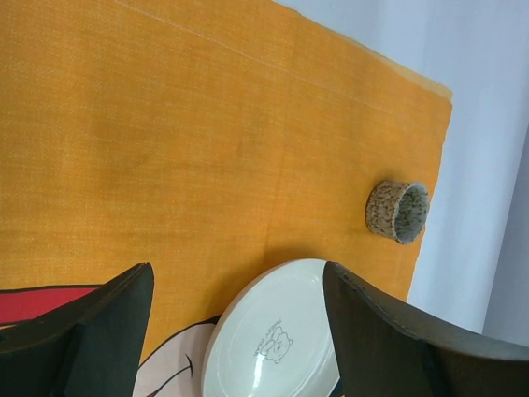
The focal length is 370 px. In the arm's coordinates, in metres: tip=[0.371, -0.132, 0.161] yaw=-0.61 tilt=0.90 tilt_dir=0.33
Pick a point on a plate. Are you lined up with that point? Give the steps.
Plate: at (270, 374)
Going straight down, the gripper lands at: (124, 223)
Error right in the picture ≈ 0.145 m
Error up in the picture ≈ -0.178 m
Picture right, in the arm's axes = (cos(yaw), sin(yaw)) = (cos(-0.61), sin(-0.61)) = (0.820, -0.573)
Picture up, in the arm's axes = (-sin(yaw), cos(yaw)) = (0.573, 0.820)
Move = error right × picture right + error up × picture up = 0.145 × (0.820, -0.573) + (-0.178) × (0.573, 0.820) = (0.017, -0.229) m
Target = tip + move = (0.371, -0.132) + (0.017, -0.229) = (0.388, -0.361) m
Distance to move = √(0.017² + (-0.229)²) = 0.230 m
Lined up (within 0.02 m)? 0.230 ≥ 0.02, so no
